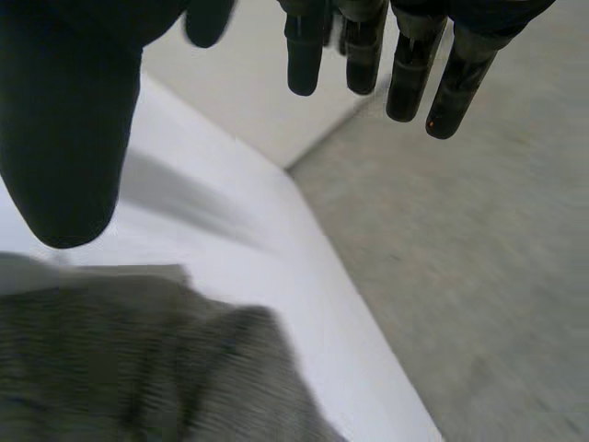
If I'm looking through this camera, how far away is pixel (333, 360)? 45.4 centimeters.
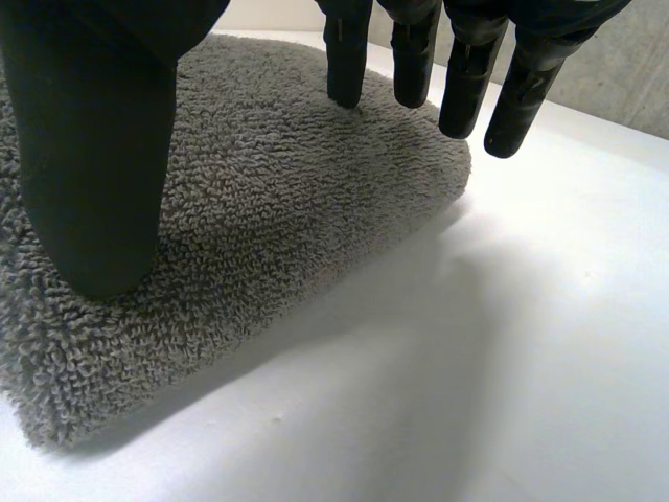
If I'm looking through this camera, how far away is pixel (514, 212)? 26.0 centimeters.
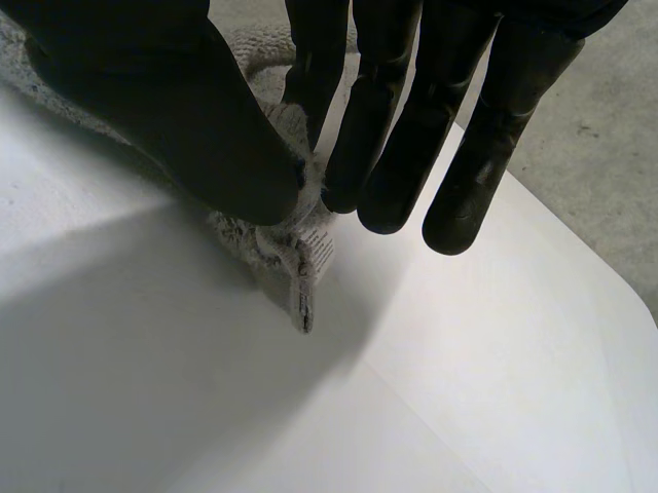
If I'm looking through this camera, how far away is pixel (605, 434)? 24.1 centimeters.
